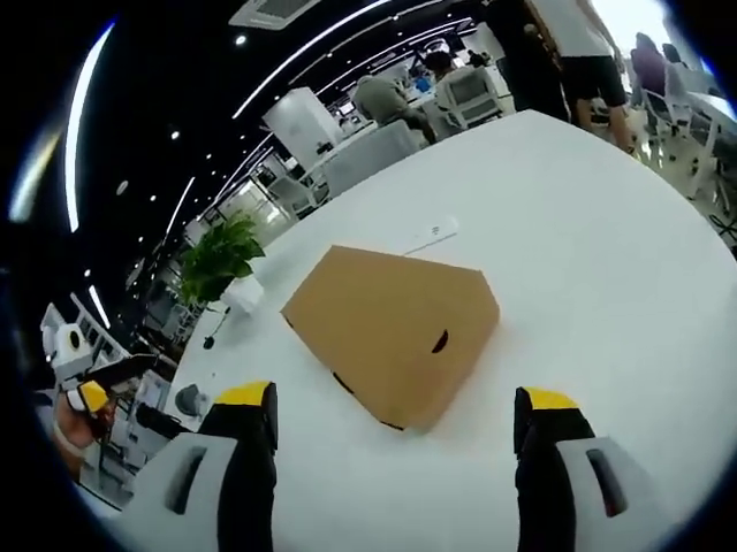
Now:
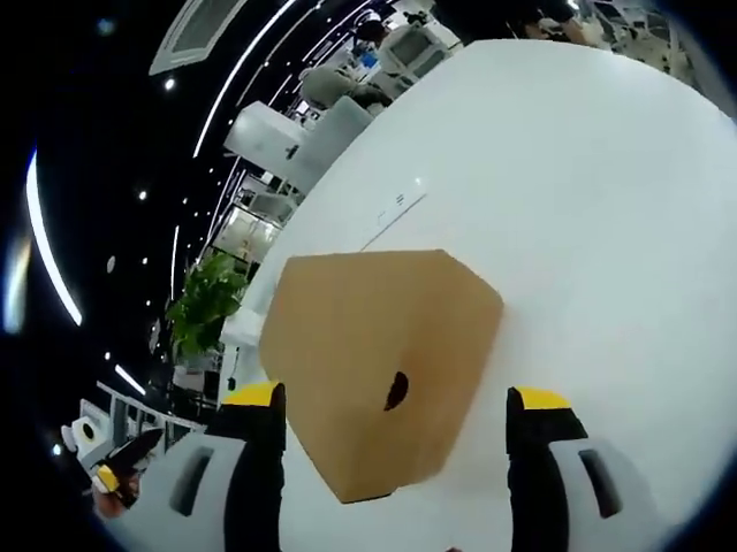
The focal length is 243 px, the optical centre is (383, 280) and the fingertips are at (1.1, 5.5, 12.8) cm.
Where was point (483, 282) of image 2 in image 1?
[493, 299]
